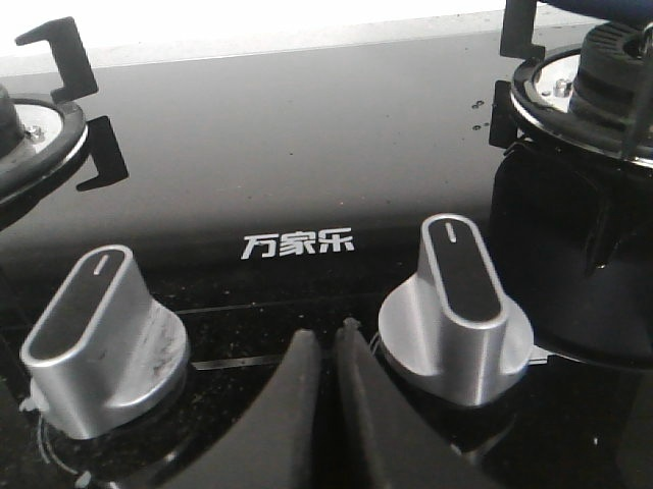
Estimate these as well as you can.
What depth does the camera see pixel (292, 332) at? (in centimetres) 17 cm
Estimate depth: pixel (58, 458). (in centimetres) 14 cm
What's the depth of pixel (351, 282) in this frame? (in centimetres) 19 cm
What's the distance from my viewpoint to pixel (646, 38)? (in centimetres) 21 cm
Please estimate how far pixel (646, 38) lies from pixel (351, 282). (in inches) 6 in
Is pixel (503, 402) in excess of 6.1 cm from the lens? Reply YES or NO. YES
